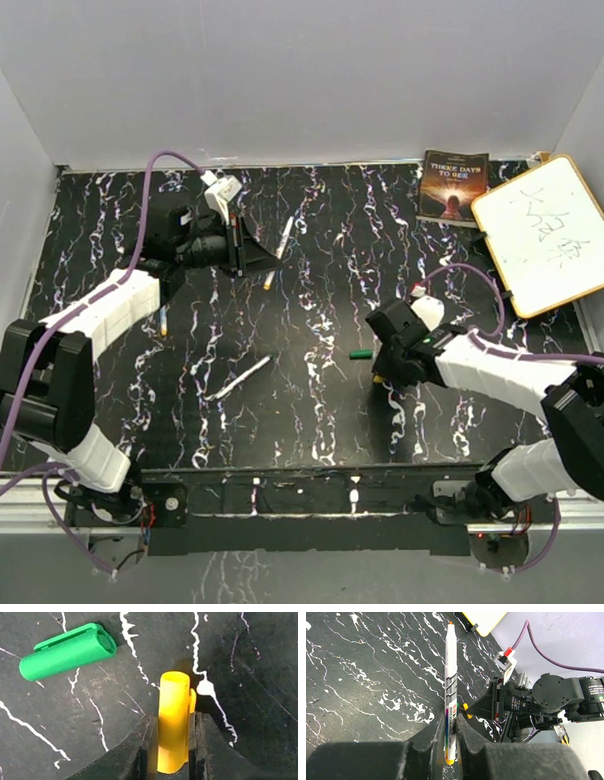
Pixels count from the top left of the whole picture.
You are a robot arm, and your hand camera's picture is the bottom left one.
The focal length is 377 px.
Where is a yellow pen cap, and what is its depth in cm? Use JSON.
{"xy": [174, 707], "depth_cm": 14.0}
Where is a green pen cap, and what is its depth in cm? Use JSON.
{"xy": [68, 651], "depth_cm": 14.2}
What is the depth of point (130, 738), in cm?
11.3
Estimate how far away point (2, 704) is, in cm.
17.4
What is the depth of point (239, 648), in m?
0.137
